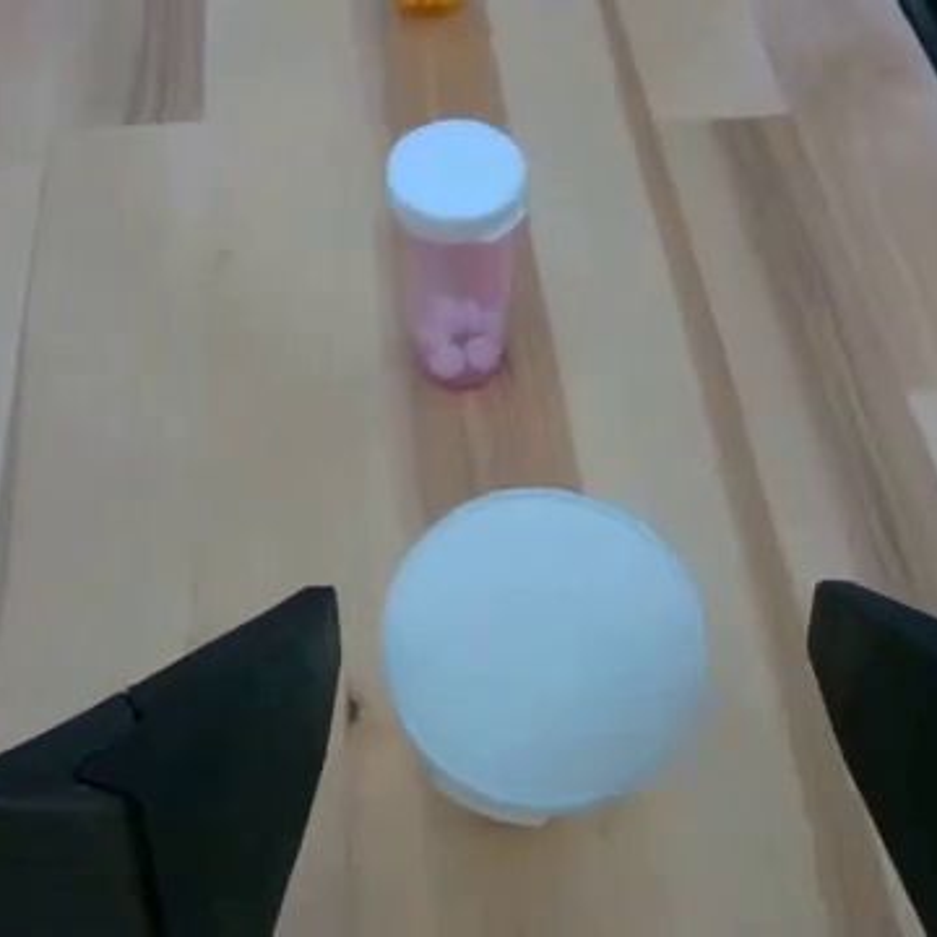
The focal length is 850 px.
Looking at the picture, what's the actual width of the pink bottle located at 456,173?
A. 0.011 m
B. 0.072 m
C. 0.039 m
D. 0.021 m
D.
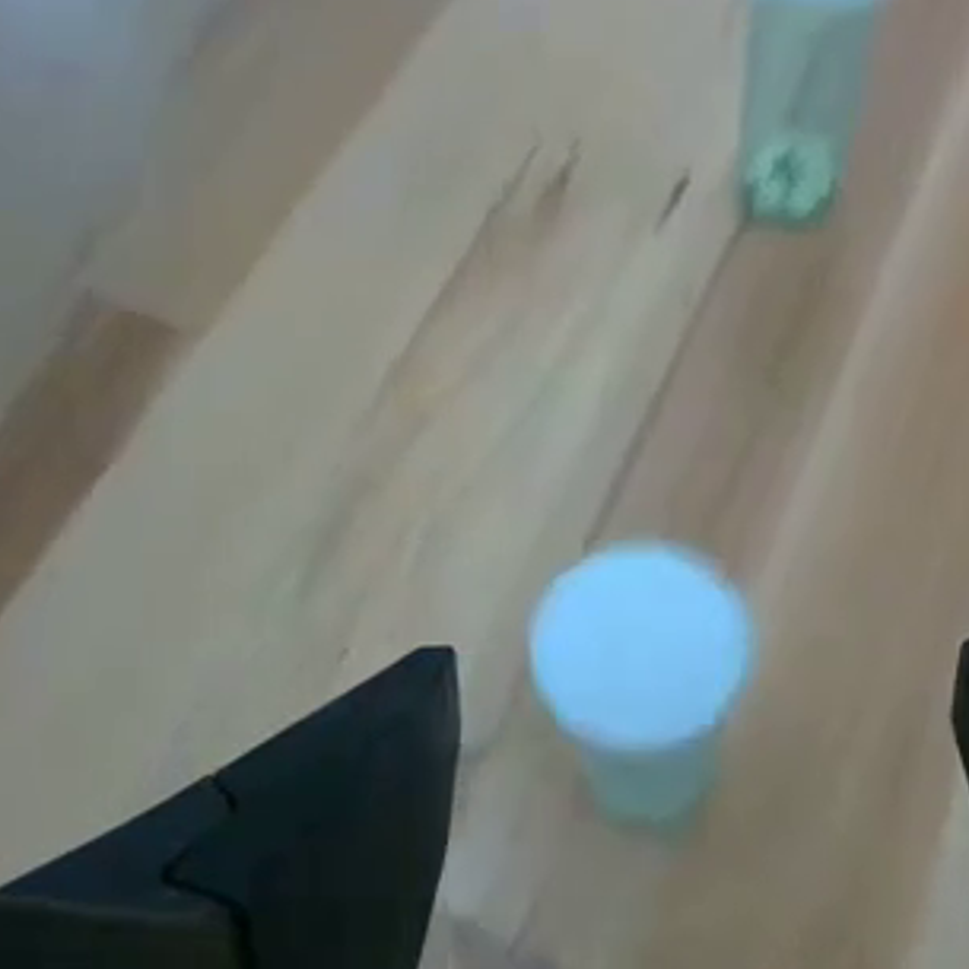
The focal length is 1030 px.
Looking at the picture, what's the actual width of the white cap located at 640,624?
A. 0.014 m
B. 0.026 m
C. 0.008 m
B.
